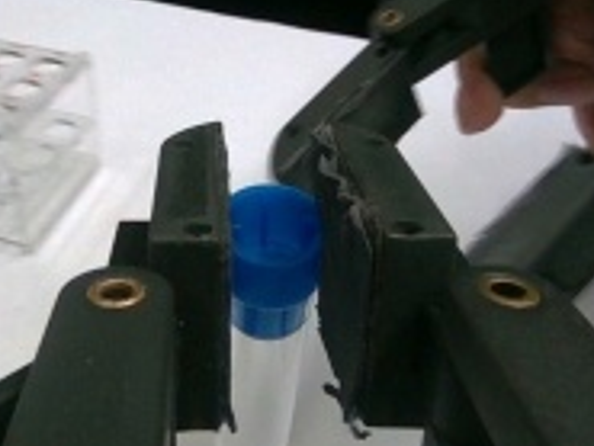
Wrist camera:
Q1. How much larger is the depth of pixel (483, 171) than that of the blue cap at (274, 258)?
(a) 12.9 inches (b) 2.9 inches (c) 1.4 inches (d) 6.2 inches
A1. a

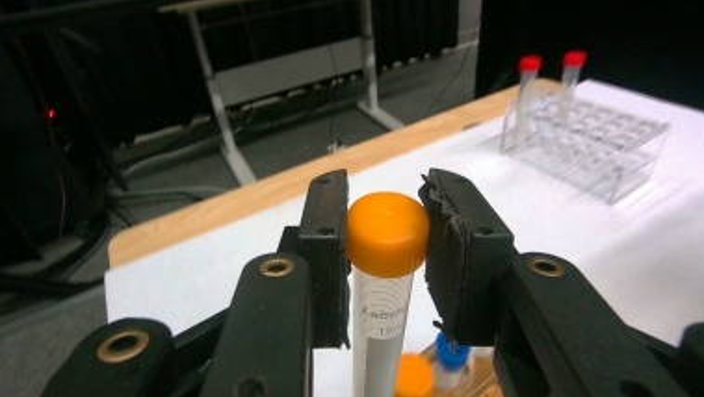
Q2. How much larger is the depth of pixel (190, 169) than that of the orange-capped tube at (383, 282)?
(a) 44.3 inches (b) 68.5 inches
A2. b

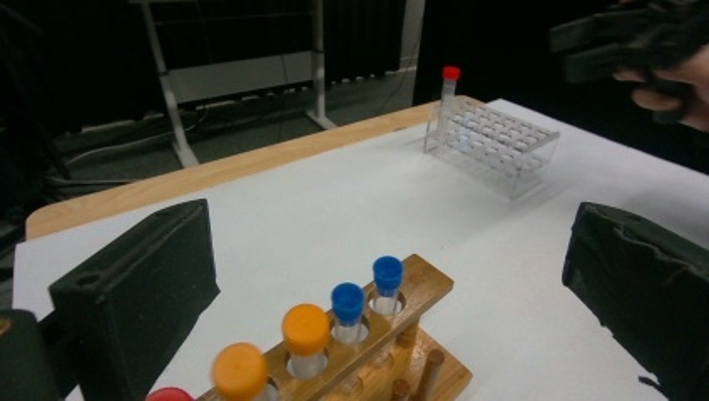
Q3. How much larger is the depth of pixel (96, 189) than that of the single red-capped tube at (450, 79)?
(a) 40.6 inches (b) 69.2 inches
A3. a

